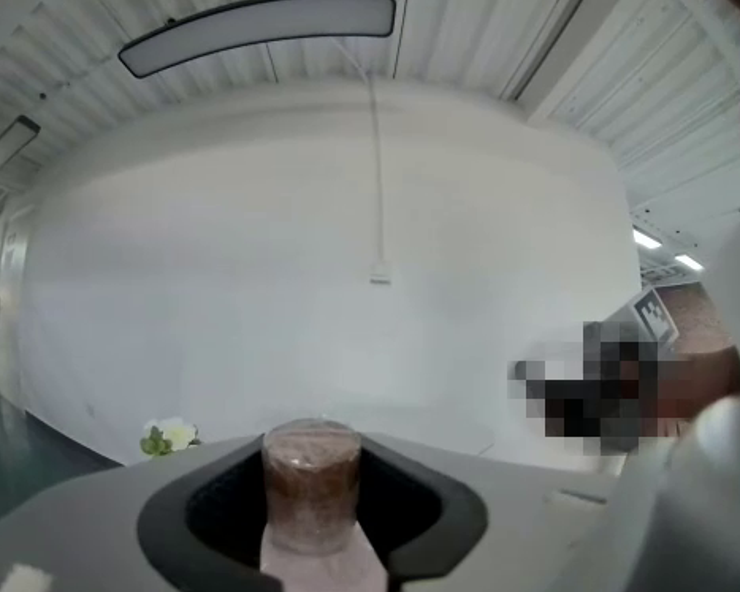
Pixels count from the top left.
Between pixel column 292, row 355 and pixel column 414, row 216, the more distant from the lens is pixel column 414, row 216.
Measured from the camera, pixel column 165, row 374 is 35.4 inches away.
In this image, the depth of pixel column 350, row 249 is roughly 43.3 inches.
In this image, the depth of pixel column 499, row 204 is roughly 48.5 inches.
Pixel column 197, row 314 lies at roughly 38.1 inches from the camera.
As the crow flies, pixel column 414, row 216 to pixel column 350, row 249 is 13.9 inches.
